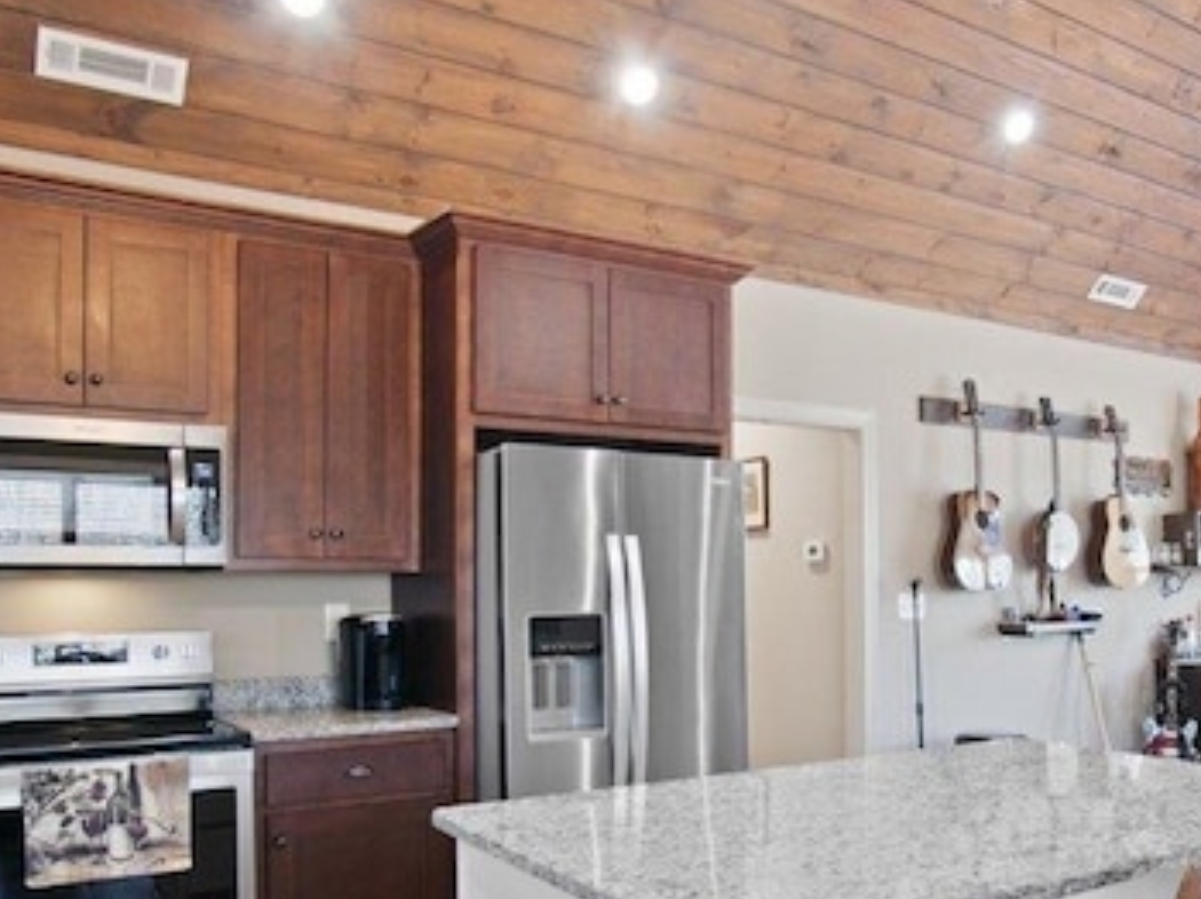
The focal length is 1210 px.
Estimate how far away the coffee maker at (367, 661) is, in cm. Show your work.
Edges: (371, 613), (371, 711)
Real size ≈ 31.8 cm
Size in the image = 711 - 613 = 98 px
Depth = focal length * real size / size in the image = 1210 * 31.8 / 98 = 392.6 cm
